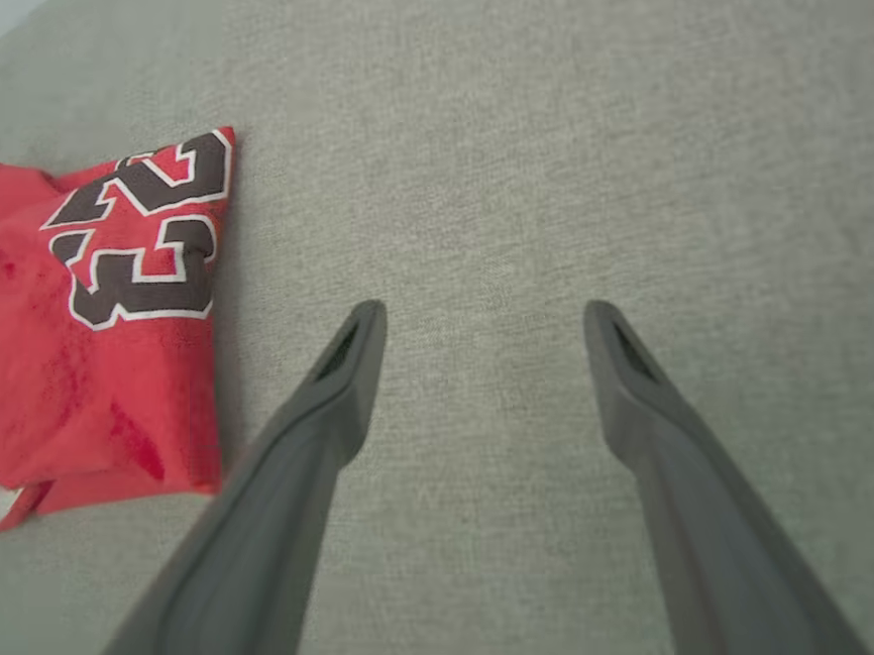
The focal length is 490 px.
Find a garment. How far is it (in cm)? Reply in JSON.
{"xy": [58, 332], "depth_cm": 19.4}
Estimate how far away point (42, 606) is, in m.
0.22
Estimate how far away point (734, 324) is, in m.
0.14
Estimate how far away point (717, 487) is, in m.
0.07
